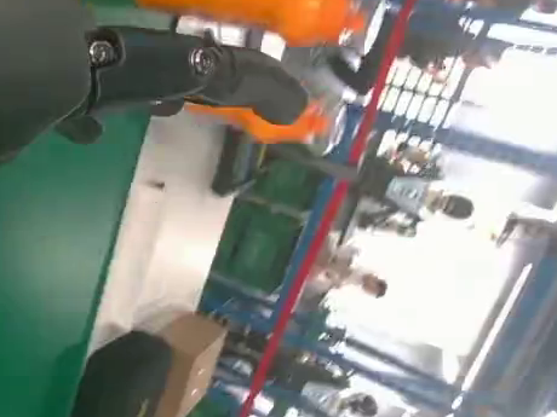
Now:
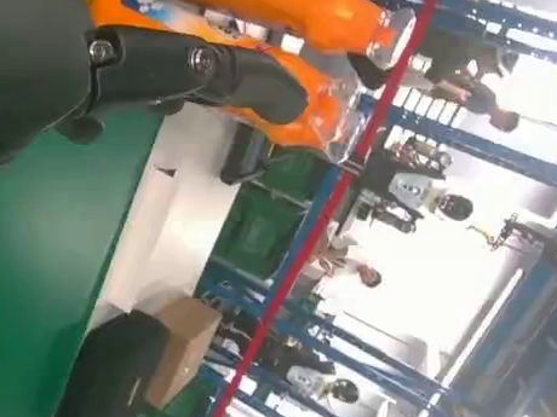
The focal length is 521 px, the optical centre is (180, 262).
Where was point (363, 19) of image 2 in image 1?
[333, 6]
